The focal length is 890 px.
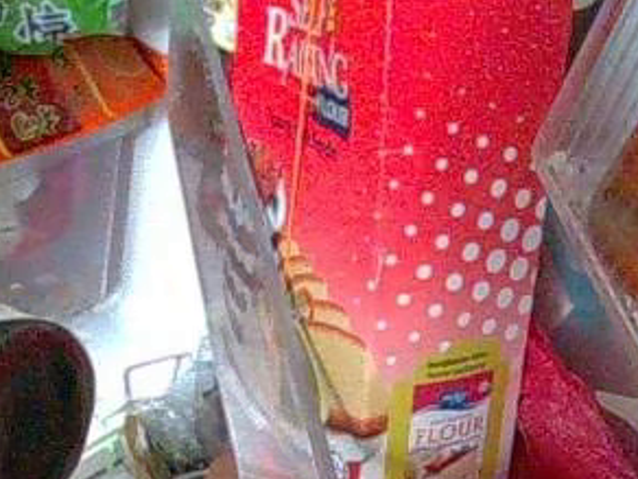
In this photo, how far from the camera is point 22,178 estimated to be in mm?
539

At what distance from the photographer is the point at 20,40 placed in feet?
1.611

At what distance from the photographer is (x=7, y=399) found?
0.080 metres

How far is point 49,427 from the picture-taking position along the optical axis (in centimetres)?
9.0

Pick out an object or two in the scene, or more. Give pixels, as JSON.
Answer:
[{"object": "red flour box", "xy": [405, 134]}, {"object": "clear door bin", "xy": [263, 442]}]

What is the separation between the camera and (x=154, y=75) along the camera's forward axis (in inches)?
20.96

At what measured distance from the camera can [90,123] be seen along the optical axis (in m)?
0.513
